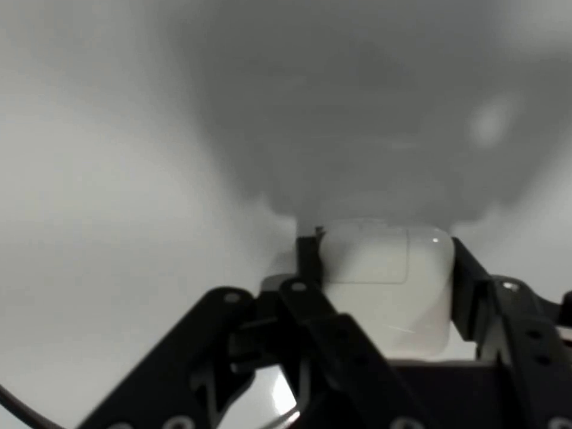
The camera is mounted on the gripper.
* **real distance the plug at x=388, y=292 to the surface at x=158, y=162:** 10.3cm
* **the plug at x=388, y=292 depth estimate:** 14.8cm
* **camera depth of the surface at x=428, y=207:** 17.6cm
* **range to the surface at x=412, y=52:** 16.4cm
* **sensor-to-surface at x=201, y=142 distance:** 17.5cm
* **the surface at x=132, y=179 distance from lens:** 17.9cm
